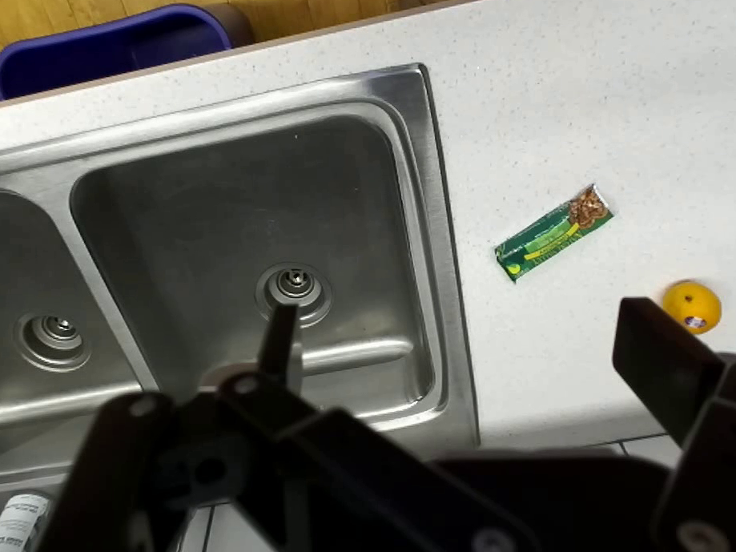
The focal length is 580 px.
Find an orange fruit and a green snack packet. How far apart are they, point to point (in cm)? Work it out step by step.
Orange fruit: pixel (693, 307), depth ≈ 68.8 cm
Green snack packet: pixel (555, 234), depth ≈ 65.8 cm
Offset across the image ≈ 19.3 cm
Depth offset = 68.8 − 65.8 = 3.0 cm
Distance = √(offset across the image² + depth offset²) = √(19.3² + 3.0²) = 19.5 cm
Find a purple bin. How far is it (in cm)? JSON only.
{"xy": [150, 50], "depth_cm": 91.4}
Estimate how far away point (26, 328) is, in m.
0.867
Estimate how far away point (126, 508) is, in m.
0.083
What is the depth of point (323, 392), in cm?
87.6
